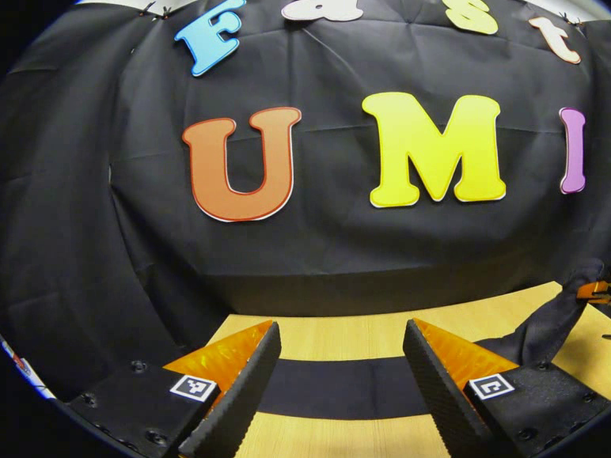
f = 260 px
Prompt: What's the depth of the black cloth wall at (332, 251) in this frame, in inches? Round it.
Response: about 24 in

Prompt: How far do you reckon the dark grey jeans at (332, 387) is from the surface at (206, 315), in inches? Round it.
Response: about 18 in

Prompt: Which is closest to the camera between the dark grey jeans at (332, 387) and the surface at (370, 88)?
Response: the dark grey jeans at (332, 387)

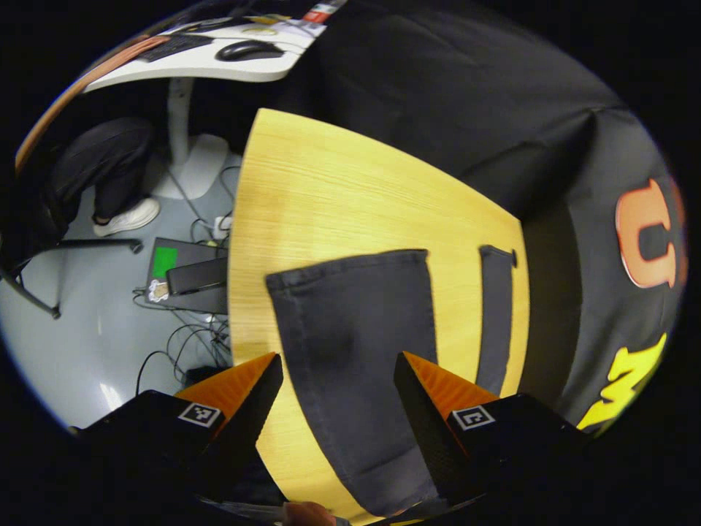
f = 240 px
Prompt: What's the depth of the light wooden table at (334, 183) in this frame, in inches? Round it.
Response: about 9 in

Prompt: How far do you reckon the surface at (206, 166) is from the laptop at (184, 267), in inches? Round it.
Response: about 23 in

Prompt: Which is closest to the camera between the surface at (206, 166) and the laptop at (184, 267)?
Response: the laptop at (184, 267)

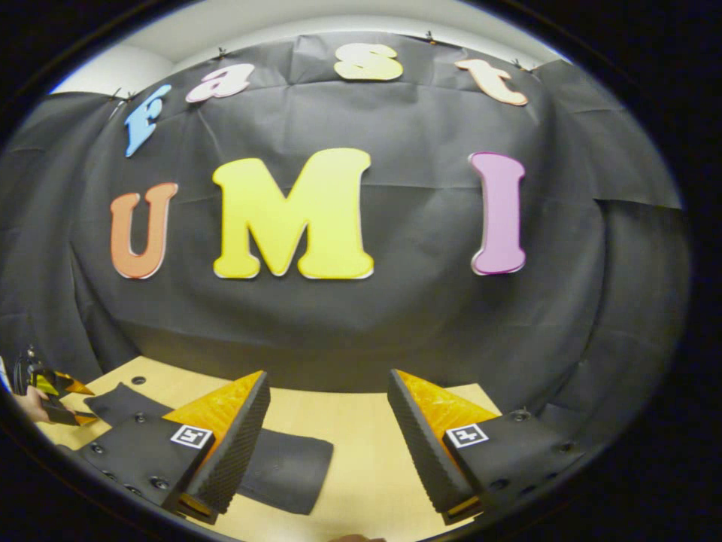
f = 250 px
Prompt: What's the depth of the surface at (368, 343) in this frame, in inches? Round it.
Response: about 24 in

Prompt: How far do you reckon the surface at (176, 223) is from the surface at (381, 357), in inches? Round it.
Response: about 28 in

